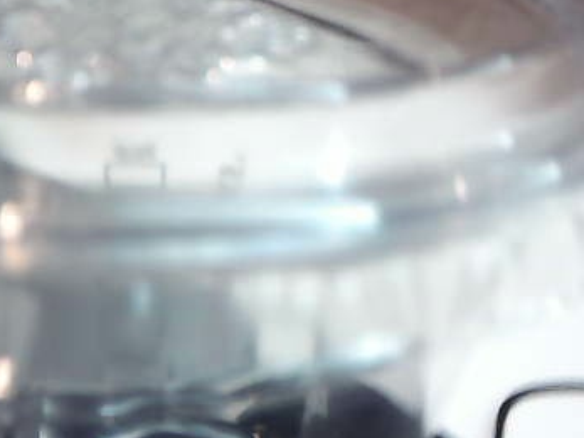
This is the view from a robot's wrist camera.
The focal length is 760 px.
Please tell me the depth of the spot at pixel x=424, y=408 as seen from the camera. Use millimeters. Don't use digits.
Two hundred sixty-seven millimetres.

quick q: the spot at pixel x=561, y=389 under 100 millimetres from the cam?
No.

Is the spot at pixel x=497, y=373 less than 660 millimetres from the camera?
Yes.

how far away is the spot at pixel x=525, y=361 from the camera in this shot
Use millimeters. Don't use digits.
Two hundred eighty-four millimetres.

